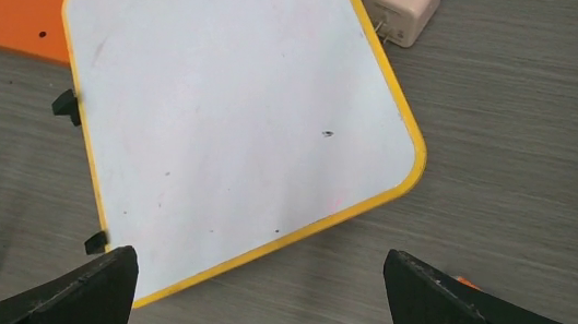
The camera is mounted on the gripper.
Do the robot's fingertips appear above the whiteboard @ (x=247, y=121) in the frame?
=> No.
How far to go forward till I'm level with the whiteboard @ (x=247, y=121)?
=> 16.1cm.
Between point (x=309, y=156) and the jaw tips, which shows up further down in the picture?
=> The jaw tips.
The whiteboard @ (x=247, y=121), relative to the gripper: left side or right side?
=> Left.
